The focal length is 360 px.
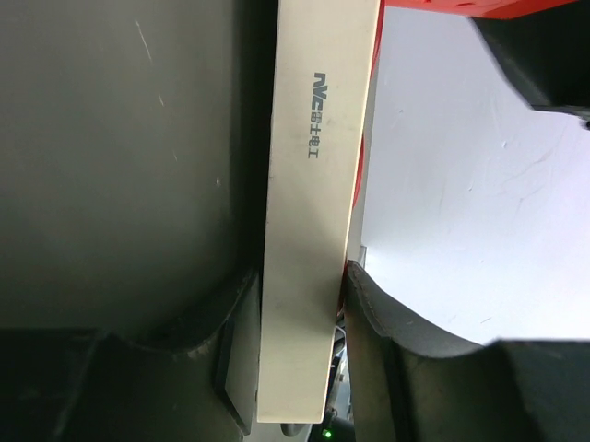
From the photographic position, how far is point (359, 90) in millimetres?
107

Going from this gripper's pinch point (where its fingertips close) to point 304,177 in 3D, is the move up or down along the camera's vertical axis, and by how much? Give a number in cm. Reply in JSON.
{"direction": "up", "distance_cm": 3.3}

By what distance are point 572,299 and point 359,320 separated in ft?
2.057

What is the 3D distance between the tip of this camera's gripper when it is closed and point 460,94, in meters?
0.385

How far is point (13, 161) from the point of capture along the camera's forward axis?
53mm

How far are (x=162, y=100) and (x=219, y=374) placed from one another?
0.061m

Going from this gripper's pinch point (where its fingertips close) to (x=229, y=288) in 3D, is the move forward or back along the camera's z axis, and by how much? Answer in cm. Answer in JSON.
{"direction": "back", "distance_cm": 4.1}

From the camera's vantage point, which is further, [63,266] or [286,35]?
[286,35]

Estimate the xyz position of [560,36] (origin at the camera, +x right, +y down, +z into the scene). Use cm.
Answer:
(11.3, -8.0, 15.4)

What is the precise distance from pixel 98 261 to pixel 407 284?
0.641 m

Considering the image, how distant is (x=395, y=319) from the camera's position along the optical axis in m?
0.085

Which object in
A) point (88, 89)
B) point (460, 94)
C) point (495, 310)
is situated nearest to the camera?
point (88, 89)

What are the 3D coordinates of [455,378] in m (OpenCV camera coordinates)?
(0.019, 0.019, 0.044)

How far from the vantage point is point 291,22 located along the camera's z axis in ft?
0.325

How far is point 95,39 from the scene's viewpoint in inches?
2.46

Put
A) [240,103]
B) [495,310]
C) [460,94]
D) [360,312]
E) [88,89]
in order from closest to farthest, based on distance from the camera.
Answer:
[88,89] → [360,312] → [240,103] → [460,94] → [495,310]

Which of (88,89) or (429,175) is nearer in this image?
(88,89)

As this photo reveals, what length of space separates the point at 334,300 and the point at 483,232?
48.7 cm

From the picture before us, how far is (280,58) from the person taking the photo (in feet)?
0.335

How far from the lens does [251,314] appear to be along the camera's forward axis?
0.111 m

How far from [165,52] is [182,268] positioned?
0.183 feet

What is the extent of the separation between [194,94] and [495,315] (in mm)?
687

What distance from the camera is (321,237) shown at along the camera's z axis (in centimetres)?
12.1

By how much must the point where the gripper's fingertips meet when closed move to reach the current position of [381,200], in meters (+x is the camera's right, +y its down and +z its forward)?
(0.125, -0.052, 0.409)

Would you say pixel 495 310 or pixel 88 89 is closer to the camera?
pixel 88 89

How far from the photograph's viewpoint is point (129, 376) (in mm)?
42

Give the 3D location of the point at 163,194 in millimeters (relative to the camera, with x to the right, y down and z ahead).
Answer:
(-33, -7, 88)
